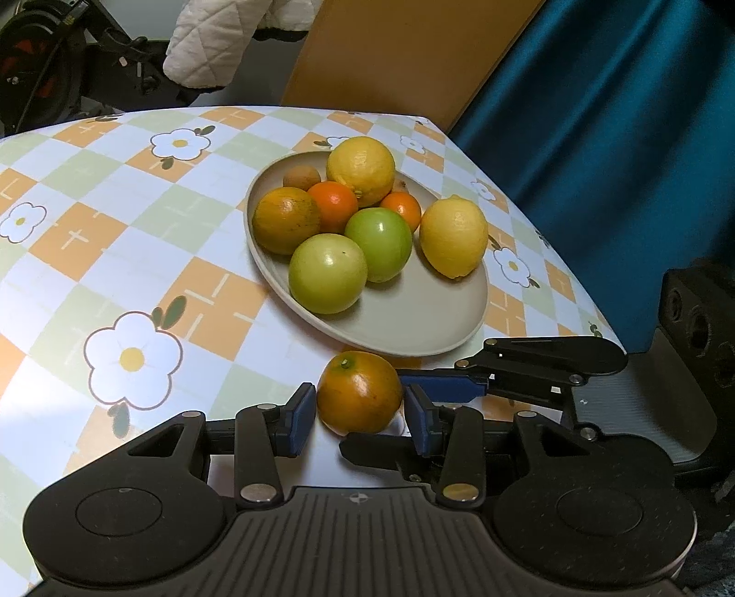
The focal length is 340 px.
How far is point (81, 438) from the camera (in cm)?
11.4
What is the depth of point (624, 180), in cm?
39.4
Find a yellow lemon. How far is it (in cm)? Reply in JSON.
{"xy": [361, 162], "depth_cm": 24.5}
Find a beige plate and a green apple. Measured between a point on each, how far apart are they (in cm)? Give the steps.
Beige plate: at (419, 313), depth ≈ 24.6 cm
Green apple: at (379, 231), depth ≈ 21.1 cm
Offset across the image ≈ 6.1 cm
Depth offset = 24.6 - 21.1 = 3.5 cm
Total distance = √(offset across the image² + depth offset²) = √(6.1² + 3.5²) = 7.0 cm
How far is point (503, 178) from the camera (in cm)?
58.9
